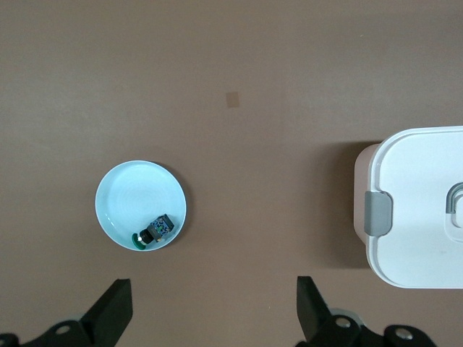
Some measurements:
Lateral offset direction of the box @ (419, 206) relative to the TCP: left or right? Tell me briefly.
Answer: The box @ (419, 206) lies to the gripper's right.
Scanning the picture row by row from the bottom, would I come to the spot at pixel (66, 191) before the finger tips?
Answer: No.
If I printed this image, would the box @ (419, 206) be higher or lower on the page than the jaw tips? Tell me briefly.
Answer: The box @ (419, 206) is higher in the image.
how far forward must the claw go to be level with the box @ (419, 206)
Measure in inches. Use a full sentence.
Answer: In the pointing direction, the distance still to close between the jaws and the box @ (419, 206) is 9.1 in.
